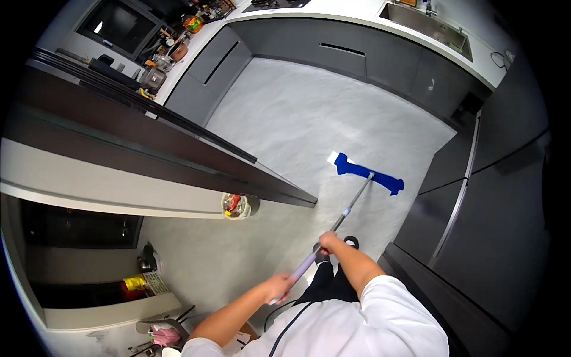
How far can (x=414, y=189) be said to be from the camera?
108.6 cm

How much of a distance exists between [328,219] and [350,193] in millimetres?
263

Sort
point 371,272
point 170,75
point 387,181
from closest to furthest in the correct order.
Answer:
point 371,272 < point 387,181 < point 170,75

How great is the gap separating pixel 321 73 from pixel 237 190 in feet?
5.346

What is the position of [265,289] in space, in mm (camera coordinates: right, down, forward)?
(-34, 282, 448)

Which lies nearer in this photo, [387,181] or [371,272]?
[371,272]

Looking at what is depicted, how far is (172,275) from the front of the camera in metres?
1.847

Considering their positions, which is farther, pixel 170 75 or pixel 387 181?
pixel 170 75

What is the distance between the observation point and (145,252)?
2.056 meters

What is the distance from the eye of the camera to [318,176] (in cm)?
147.7

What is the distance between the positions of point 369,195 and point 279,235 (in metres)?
0.934

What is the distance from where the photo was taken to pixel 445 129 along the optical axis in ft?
3.242

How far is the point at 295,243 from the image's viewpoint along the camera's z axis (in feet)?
6.565

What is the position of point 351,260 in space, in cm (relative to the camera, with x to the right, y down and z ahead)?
(21.2, 21.1, 46.3)

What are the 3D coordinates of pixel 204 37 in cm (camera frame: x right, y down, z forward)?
(-77.7, -158.5, 132.7)

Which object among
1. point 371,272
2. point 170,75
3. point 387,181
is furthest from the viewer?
point 170,75

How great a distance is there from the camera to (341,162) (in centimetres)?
137.8

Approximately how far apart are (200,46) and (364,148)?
1.905 meters

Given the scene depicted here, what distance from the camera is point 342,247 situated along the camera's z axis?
1.768 feet

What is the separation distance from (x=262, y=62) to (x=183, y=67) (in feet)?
3.073

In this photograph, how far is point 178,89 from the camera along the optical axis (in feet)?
4.846

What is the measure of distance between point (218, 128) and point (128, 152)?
179.9 cm
